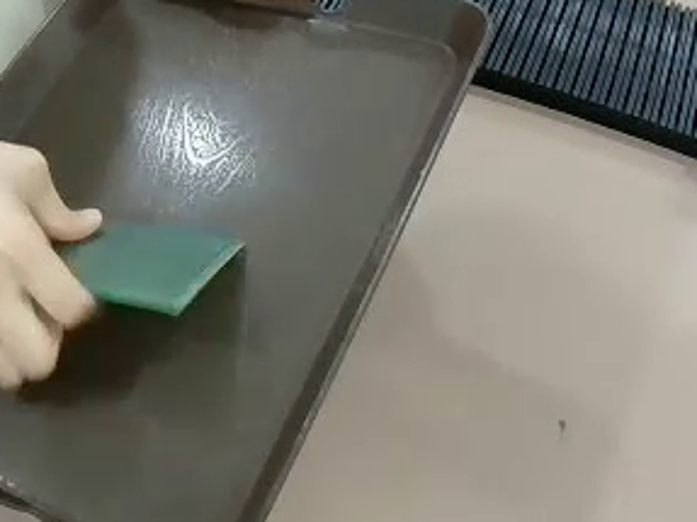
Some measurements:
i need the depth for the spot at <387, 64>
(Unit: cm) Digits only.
54.4
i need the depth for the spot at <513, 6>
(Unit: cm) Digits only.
79.7
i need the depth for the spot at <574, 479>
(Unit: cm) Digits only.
56.6
